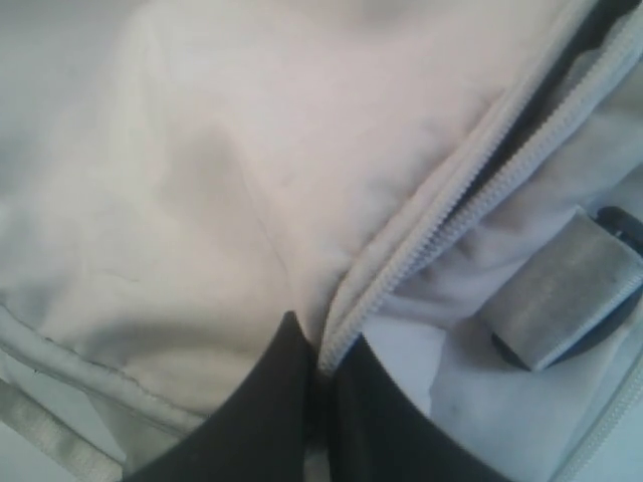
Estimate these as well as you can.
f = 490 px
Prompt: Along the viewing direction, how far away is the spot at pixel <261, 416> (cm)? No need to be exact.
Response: ~7 cm

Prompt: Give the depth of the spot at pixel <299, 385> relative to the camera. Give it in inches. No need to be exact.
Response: ~3 in

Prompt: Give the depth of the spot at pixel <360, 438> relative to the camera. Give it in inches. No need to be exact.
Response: ~3 in

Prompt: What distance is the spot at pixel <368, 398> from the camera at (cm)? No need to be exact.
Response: ~8 cm

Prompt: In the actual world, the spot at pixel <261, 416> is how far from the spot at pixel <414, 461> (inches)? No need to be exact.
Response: ~1 in

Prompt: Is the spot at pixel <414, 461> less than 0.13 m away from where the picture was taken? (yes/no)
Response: yes

